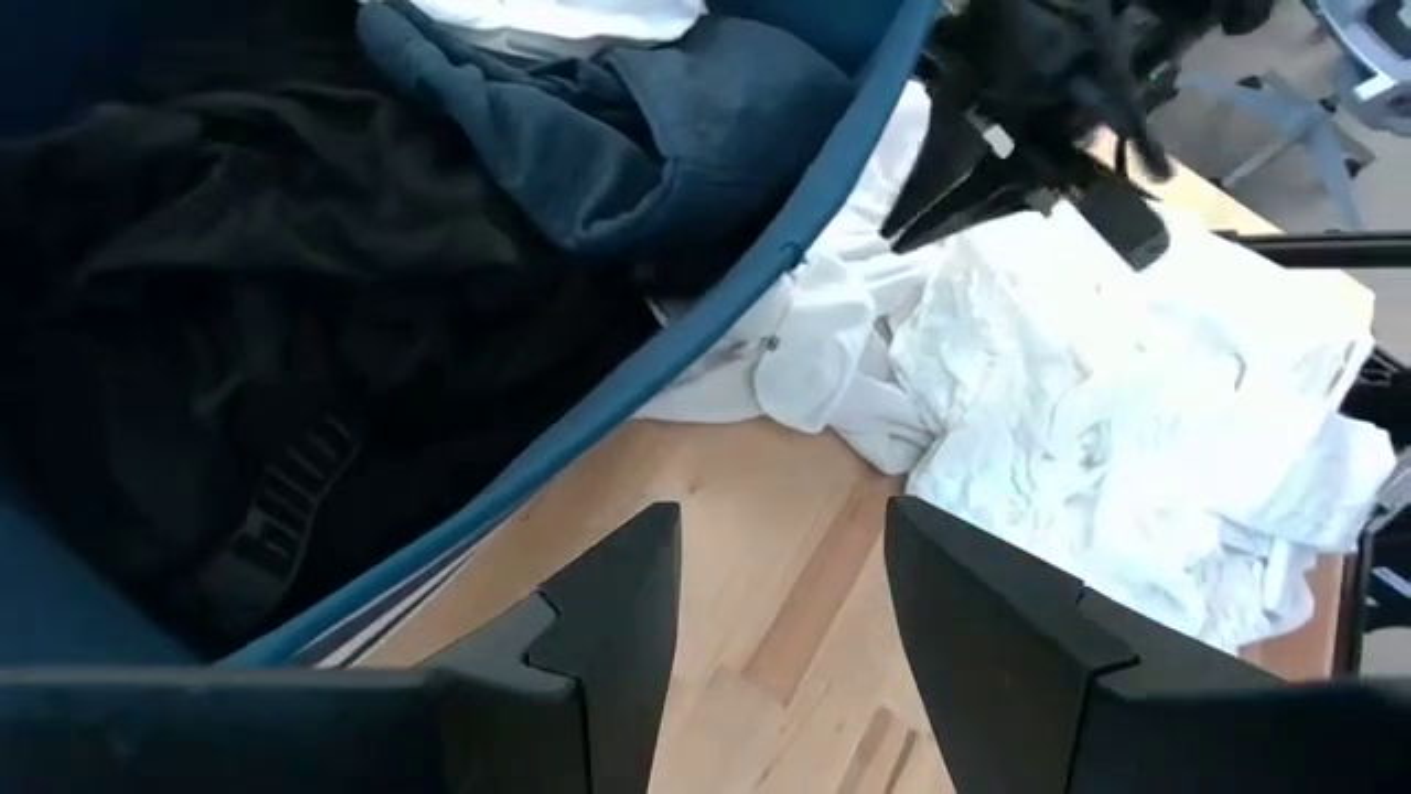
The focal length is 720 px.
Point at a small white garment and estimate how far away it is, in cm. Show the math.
Location: (1149, 451)
Endpoints: (929, 284), (1365, 511)
Size in the image = √((1365 - 929)² + (511 - 284)²) = 492 px
True size ≈ 28.8 cm
Distance = focal length · true size / size in the image = 720 · 28.8 / 492 = 42.1 cm
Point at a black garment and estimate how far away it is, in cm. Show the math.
Location: (276, 276)
Endpoints: (42, 498), (449, 127)
Size in the image = √((449 - 42)² + (498 - 127)²) = 551 px
True size ≈ 18.6 cm
Distance = focal length · true size / size in the image = 720 · 18.6 / 551 = 24.3 cm
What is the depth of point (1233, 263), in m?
0.488
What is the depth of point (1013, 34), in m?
0.288
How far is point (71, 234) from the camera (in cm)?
23.9
